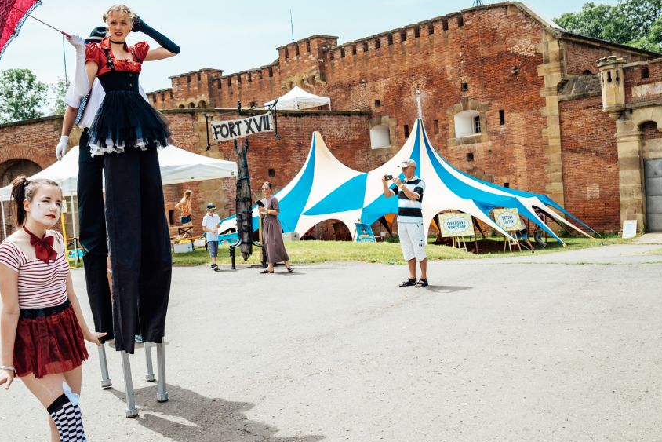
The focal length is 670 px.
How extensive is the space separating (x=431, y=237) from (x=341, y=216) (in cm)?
426

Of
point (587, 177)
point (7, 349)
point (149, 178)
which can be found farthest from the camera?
point (587, 177)

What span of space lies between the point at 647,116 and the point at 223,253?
14.7 meters

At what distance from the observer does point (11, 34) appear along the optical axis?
4.30 metres

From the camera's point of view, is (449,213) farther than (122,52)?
Yes

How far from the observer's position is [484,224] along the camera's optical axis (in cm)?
2727

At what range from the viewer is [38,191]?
315 centimetres

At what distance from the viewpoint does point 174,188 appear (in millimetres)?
26404

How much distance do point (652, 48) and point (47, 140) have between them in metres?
44.3

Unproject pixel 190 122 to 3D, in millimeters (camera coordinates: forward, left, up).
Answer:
(27053, 5587, 3927)

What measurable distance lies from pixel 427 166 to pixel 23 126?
16.6 meters

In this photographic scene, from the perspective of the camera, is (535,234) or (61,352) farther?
(535,234)

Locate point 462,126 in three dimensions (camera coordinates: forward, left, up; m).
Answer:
(29.42, -5.68, 4.09)

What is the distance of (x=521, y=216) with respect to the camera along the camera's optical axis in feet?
70.6

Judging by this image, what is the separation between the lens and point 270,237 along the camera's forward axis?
12813 millimetres

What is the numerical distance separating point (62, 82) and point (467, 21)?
5324 cm

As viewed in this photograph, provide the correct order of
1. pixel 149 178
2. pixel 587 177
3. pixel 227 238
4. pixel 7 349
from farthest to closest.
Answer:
pixel 587 177
pixel 227 238
pixel 149 178
pixel 7 349

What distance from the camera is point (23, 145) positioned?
2748 cm

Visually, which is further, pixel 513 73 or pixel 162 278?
pixel 513 73

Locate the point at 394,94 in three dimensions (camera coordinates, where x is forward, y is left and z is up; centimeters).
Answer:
(3140, -294, 580)

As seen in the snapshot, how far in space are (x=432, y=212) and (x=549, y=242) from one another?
471 cm

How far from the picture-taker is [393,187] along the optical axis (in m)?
9.96

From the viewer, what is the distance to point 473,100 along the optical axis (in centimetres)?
2858
